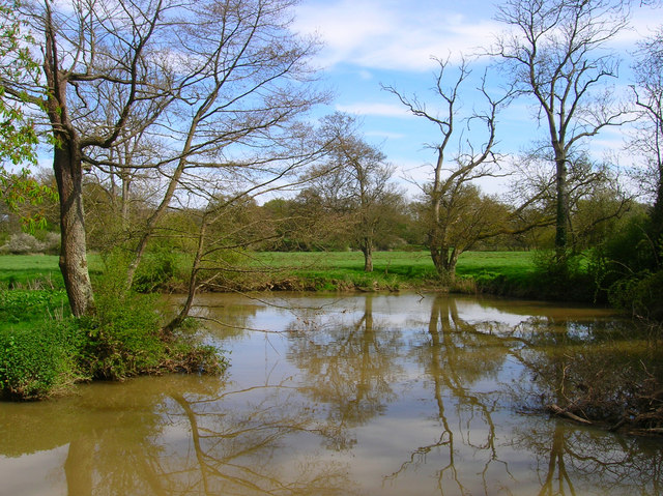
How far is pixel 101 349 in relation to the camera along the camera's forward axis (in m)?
9.30

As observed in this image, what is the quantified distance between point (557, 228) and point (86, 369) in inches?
745

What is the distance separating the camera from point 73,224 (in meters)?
10.0

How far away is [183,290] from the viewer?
73.6 feet

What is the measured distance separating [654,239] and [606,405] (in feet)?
36.1

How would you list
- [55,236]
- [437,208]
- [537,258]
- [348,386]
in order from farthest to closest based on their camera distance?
[55,236] > [437,208] > [537,258] > [348,386]

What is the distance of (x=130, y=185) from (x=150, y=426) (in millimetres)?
9971

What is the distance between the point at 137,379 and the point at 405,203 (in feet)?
89.0

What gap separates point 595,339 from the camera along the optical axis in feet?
43.1

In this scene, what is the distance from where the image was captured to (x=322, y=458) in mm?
6457

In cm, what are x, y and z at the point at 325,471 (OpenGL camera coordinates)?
(-6, -250, -607)

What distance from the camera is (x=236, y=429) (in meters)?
7.54

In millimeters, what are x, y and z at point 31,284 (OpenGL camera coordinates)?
(-11235, -1358, -20406)

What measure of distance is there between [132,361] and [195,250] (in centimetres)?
268

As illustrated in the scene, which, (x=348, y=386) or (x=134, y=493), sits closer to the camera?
(x=134, y=493)

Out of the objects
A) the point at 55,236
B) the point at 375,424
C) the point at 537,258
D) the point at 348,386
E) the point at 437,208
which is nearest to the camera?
the point at 375,424

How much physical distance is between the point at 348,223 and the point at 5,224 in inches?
1427

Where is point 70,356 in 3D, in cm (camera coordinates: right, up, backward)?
(-414, -173, -866)

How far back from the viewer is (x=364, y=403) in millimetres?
8602

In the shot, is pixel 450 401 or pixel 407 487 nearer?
pixel 407 487

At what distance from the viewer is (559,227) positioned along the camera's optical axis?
72.4ft

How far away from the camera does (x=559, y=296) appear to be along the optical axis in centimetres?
2172

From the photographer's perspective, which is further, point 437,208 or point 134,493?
point 437,208
